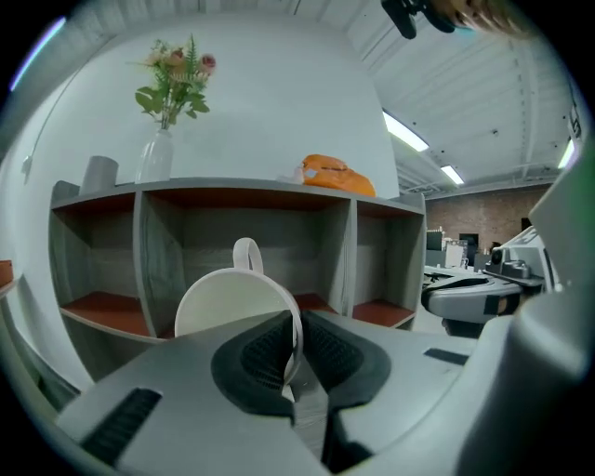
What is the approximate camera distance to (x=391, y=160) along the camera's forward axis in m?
0.459

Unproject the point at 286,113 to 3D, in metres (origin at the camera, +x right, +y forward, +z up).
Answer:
(-0.032, 0.316, 0.350)

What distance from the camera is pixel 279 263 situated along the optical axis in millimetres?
317

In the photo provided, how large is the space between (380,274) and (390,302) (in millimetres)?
98

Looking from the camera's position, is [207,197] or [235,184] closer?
[235,184]

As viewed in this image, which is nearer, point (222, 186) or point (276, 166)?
point (222, 186)

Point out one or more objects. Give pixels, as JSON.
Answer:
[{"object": "cup", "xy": [234, 297]}]

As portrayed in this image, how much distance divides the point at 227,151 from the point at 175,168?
0.127 metres

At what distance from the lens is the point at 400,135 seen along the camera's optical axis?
4.461 feet

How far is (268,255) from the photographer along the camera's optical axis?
30.9cm

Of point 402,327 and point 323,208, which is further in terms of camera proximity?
point 402,327

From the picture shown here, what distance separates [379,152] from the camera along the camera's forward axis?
0.436m

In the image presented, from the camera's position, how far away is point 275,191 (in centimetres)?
18.8

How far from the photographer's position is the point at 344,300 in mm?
229

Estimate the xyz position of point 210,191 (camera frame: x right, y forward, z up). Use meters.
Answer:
(-0.119, 0.167, 0.064)

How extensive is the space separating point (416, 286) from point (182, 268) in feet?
1.911

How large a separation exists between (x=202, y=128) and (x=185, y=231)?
25.2 centimetres

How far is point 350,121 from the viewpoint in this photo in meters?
0.389
